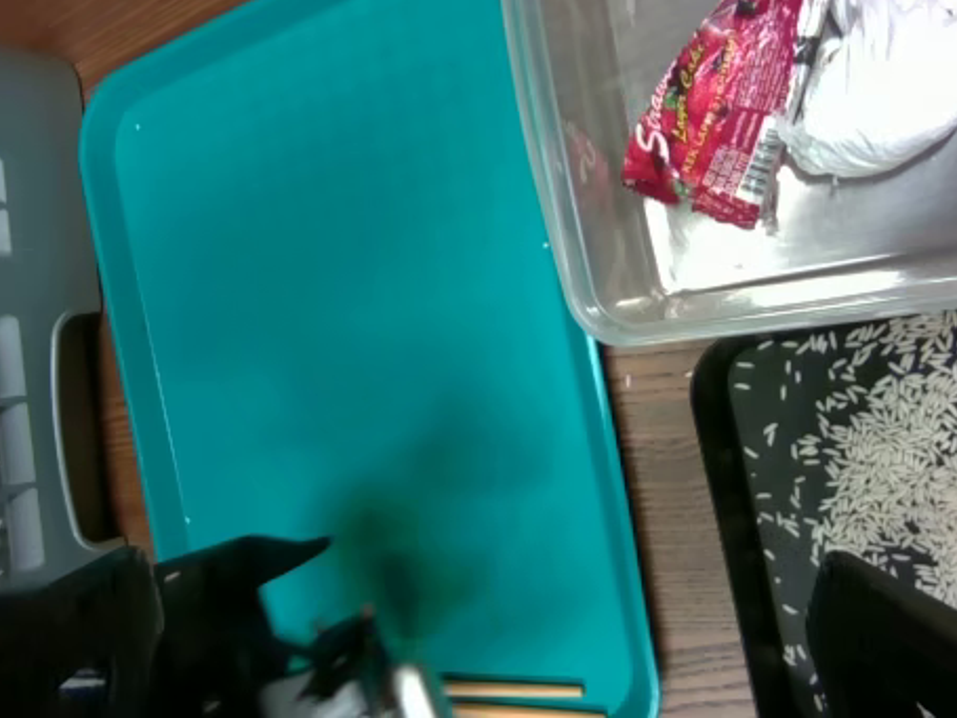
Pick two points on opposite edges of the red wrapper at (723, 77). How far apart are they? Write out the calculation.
Real span ≈ 4.5 cm
Endpoints: (675, 61), (789, 99)
Apparent span = sqrt((789 - 675)^2 + (99 - 61)^2) = 120 px
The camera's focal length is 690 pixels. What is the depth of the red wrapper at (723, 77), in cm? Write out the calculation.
Distance = focal length * real span / apparent span = 690 * 4.5 / 120 = 25.9 cm
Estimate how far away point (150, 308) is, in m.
0.435
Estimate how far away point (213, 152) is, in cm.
40.4
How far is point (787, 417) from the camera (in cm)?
28.4
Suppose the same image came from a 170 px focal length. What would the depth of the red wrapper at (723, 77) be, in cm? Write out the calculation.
Distance = focal length * real span / apparent span = 170 * 4.5 / 120 = 6.4 cm
